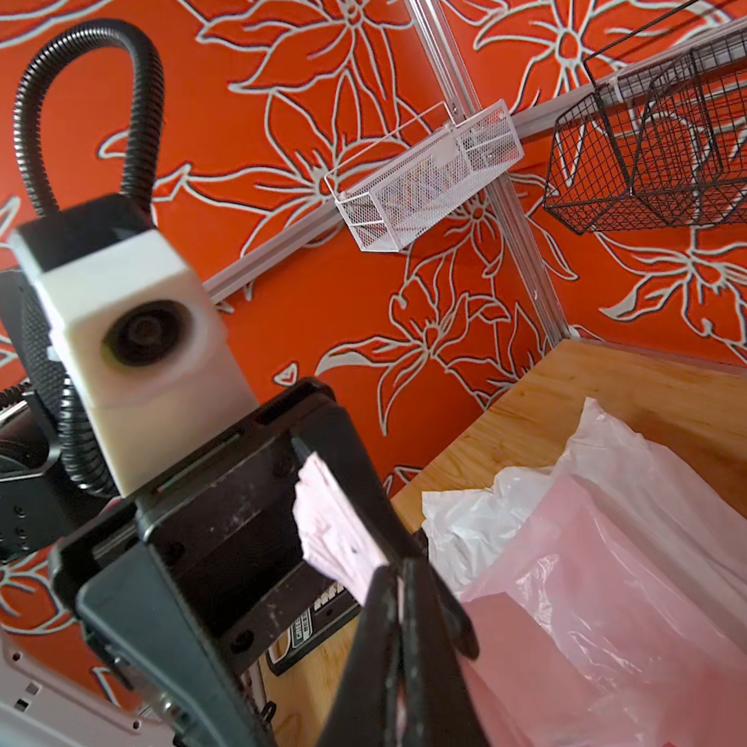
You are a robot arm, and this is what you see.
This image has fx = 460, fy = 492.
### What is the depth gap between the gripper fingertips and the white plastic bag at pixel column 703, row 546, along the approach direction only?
It's 0.234 m.

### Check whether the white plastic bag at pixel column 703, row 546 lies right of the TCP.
yes

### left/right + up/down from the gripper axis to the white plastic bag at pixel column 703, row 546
Go 0.273 m to the right and 0.269 m down.

